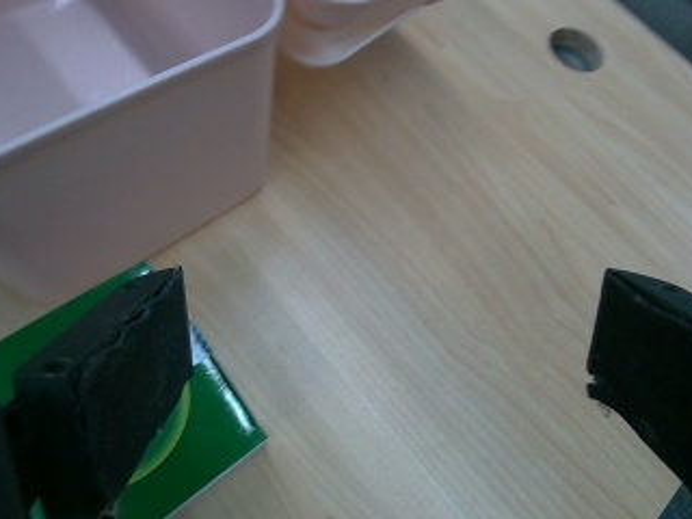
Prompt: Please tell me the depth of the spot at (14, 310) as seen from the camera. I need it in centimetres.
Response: 24.3 cm

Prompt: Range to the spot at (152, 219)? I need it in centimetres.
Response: 23.3 cm

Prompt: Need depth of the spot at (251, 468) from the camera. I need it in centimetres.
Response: 23.2 cm

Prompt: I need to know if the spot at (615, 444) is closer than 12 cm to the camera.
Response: no

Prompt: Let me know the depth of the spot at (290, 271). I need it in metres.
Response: 0.277 m

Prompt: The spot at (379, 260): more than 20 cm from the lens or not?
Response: yes

